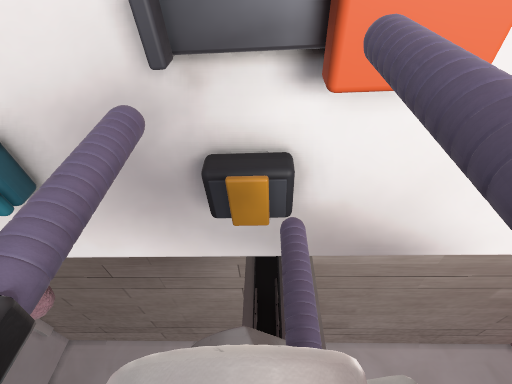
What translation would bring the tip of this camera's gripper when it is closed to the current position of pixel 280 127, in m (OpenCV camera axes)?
(0.019, -0.034, 0.109)

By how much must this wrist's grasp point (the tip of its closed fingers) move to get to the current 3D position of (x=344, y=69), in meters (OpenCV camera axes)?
(0.051, -0.050, 0.026)

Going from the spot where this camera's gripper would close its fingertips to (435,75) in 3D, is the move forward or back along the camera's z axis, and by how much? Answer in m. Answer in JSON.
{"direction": "back", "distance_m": 0.079}

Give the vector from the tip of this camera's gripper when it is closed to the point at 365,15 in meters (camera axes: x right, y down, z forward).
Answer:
(0.056, -0.070, 0.006)

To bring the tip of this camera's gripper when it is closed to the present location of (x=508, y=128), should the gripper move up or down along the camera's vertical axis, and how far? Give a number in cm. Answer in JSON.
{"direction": "down", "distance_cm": 1.7}

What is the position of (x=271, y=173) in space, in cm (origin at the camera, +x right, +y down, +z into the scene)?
(1.4, -1.7, 24.4)

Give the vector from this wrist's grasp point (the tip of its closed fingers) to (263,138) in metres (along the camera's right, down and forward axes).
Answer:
(0.003, -0.025, 0.118)

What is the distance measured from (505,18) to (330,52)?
92 millimetres

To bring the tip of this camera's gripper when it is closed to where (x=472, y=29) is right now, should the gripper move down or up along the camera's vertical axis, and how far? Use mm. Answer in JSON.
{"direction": "up", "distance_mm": 64}

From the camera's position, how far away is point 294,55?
20.4cm

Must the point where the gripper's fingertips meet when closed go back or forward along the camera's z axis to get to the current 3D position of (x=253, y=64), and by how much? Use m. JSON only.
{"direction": "forward", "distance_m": 0.071}

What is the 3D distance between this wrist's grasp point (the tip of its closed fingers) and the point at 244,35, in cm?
9.0

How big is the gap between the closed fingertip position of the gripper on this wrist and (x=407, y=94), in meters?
0.078

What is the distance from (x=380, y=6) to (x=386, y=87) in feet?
0.156

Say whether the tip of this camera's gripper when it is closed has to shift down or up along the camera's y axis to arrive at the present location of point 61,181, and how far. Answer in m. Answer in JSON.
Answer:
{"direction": "down", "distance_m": 0.023}

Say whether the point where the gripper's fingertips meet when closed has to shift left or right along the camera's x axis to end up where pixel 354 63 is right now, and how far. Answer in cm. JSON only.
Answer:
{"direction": "right", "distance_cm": 5.6}

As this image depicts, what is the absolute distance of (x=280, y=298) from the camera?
32.07 inches

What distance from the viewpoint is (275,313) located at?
0.799 m

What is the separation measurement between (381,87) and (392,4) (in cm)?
4.6

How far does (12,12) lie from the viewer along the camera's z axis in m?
0.188
